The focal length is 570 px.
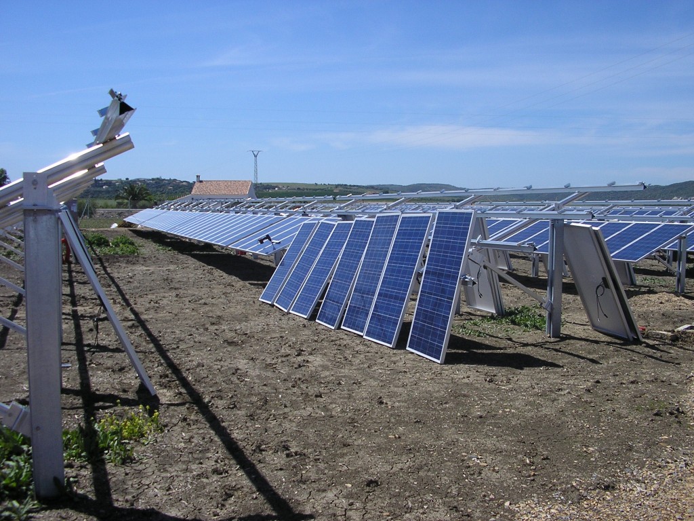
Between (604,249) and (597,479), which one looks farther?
(604,249)

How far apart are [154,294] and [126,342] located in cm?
815

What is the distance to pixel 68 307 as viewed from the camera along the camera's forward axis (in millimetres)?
12633

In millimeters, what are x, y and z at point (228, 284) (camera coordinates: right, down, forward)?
(-3399, 691, 16406)

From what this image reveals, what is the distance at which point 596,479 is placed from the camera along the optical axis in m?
4.77

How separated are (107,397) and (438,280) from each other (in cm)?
504

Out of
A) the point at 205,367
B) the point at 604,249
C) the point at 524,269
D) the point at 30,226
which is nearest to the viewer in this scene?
the point at 30,226

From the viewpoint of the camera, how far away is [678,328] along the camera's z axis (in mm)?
10336

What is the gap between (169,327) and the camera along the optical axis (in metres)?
10.6

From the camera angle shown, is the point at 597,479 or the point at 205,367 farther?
the point at 205,367

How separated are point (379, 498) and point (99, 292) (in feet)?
13.3

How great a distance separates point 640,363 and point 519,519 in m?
5.13

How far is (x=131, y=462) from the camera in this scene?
5031mm

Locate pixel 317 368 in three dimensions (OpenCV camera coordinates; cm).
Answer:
(-42, 152, 810)

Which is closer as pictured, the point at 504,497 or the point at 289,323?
the point at 504,497

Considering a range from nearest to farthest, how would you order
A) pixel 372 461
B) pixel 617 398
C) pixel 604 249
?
pixel 372 461, pixel 617 398, pixel 604 249

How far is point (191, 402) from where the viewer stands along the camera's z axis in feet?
21.6

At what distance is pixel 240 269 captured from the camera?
65.8 feet

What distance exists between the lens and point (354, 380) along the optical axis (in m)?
7.50

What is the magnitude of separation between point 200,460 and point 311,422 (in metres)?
1.33

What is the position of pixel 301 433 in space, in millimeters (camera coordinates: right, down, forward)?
(-453, 1742, 5742)

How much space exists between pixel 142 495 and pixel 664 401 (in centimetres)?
575

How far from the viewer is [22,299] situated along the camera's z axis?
14000 millimetres
